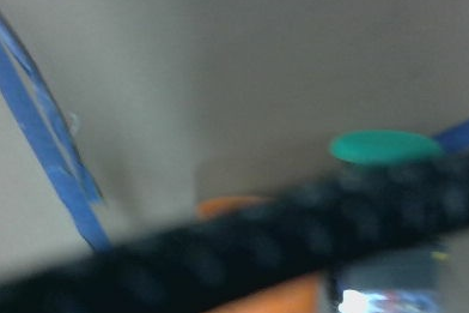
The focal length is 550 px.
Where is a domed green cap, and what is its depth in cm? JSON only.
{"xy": [376, 146], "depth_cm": 20.1}
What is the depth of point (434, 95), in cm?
21.7
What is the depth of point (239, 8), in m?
0.214
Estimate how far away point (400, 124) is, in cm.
22.0
